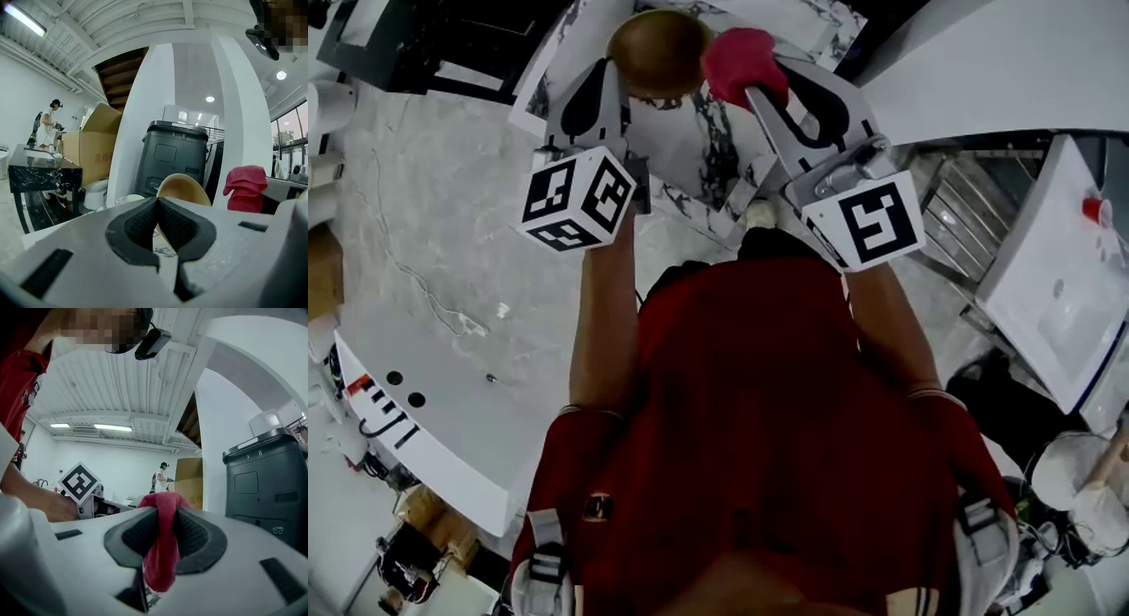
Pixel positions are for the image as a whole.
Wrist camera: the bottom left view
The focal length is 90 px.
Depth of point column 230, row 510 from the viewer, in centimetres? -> 43.2 cm.
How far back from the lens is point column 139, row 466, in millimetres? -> 3750 mm.
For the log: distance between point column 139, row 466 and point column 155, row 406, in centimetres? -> 237.9 cm.
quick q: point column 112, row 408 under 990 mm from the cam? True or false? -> False.
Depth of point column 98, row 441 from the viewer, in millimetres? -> 3695 mm.
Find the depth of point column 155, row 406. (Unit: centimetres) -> 216.0 cm.
